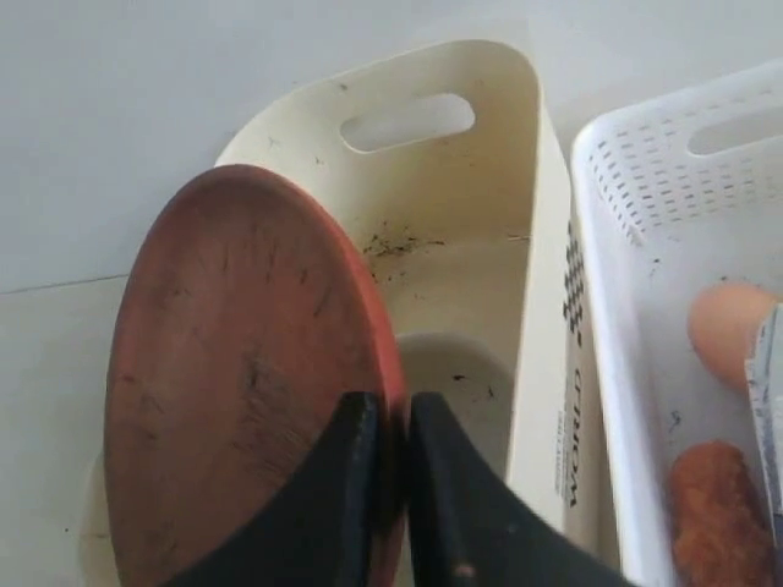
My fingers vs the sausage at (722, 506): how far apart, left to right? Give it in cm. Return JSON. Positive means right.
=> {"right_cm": 12.3}
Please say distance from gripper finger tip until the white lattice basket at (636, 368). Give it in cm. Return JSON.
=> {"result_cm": 18.3}
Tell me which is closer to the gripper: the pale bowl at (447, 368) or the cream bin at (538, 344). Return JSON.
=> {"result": "cream bin"}
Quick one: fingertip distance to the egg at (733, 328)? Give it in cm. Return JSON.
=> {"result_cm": 19.1}
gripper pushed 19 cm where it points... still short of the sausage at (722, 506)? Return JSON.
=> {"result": false}
